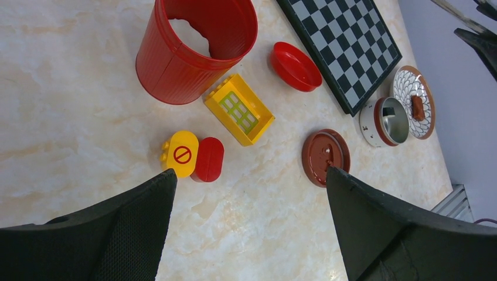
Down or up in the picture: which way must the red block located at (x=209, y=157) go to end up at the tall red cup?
up
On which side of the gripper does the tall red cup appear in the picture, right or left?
left
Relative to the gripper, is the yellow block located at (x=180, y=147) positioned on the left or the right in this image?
left
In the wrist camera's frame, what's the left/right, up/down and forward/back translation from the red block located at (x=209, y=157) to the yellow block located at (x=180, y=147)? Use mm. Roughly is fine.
35 millimeters to the left; 14 millimeters up; 19 millimeters back
